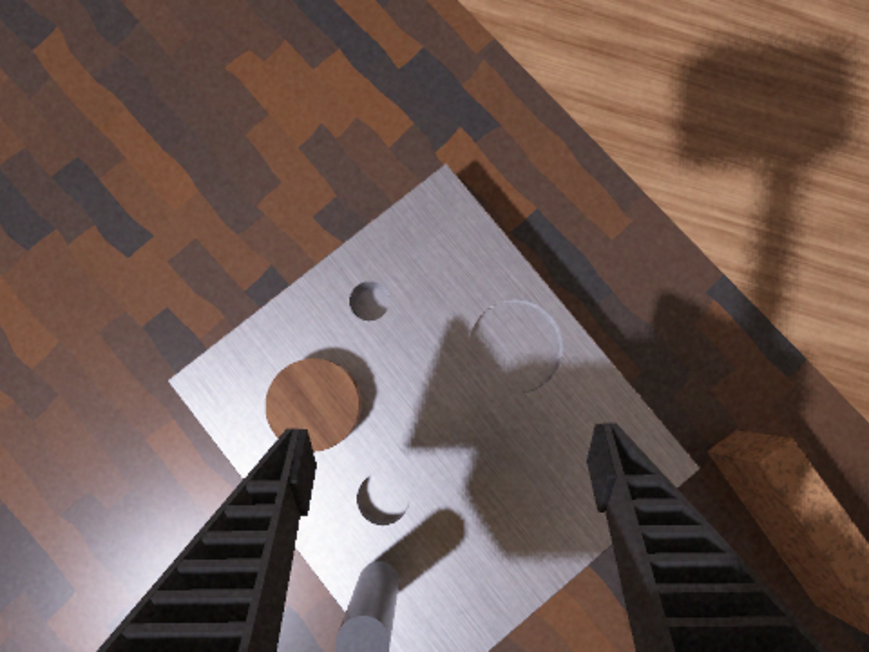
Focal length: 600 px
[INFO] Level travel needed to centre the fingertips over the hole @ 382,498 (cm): 3.6
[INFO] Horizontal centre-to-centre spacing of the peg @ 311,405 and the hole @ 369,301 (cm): 4.4
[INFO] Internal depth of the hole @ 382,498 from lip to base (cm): 0.8
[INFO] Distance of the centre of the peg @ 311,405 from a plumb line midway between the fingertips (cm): 4.8
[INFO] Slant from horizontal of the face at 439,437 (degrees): 0
